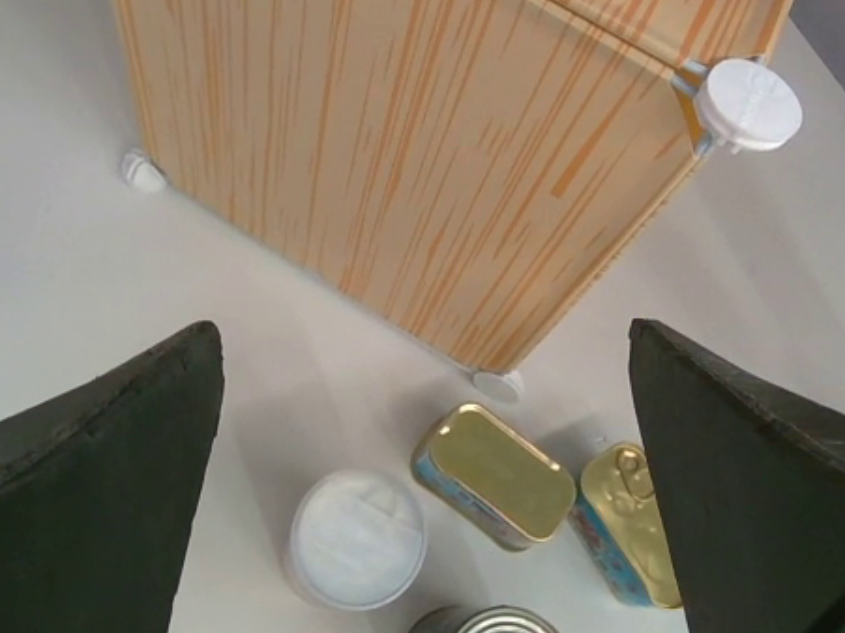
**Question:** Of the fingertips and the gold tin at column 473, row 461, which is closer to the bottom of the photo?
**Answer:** The gold tin at column 473, row 461 is nearer the bottom of the photo than the fingertips.

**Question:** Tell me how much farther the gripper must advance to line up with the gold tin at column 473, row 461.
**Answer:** Around 10.9cm to go.

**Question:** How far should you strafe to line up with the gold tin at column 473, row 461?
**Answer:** Estimate: 2.7cm to the right.

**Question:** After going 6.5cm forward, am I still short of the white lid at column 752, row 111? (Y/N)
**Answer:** Y

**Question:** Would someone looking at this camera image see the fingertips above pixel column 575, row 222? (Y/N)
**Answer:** N.

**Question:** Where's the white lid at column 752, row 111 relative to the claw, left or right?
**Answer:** Right, I think.

